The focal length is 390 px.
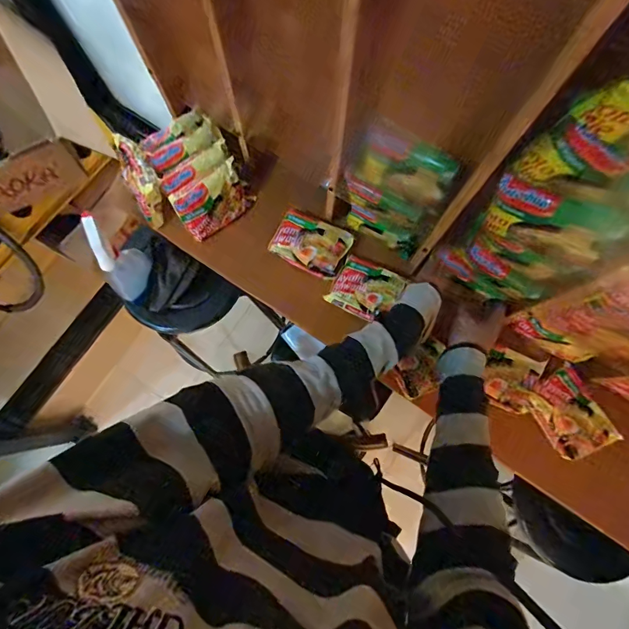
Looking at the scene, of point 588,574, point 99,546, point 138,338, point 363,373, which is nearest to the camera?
point 99,546

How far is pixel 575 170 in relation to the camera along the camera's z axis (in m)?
0.34

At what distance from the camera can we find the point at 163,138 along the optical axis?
68.2 cm

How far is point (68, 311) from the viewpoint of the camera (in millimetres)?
1371

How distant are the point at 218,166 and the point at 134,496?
524 millimetres

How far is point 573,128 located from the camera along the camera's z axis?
1.026ft

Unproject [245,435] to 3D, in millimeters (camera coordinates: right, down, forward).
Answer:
(-69, 122, 390)

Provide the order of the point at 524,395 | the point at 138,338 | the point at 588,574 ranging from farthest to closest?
the point at 138,338 > the point at 588,574 > the point at 524,395

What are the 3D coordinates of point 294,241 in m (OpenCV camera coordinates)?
(-0.033, -0.124, 0.660)

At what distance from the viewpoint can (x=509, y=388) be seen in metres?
0.61

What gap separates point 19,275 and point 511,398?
127.7 cm

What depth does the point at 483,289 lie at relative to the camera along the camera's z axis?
0.58m

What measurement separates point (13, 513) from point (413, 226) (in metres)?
0.55

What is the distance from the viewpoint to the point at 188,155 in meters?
0.65

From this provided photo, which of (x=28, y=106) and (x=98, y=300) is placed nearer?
(x=28, y=106)

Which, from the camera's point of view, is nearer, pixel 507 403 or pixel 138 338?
pixel 507 403

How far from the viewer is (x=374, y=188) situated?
20.91 inches

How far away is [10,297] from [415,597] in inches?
50.62

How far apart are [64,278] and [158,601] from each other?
1.36 metres

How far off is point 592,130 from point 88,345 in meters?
1.39

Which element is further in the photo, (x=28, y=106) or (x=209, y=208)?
(x=28, y=106)

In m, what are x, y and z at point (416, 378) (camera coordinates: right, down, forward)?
(0.159, 0.100, 0.602)

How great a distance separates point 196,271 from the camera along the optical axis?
30.15 inches
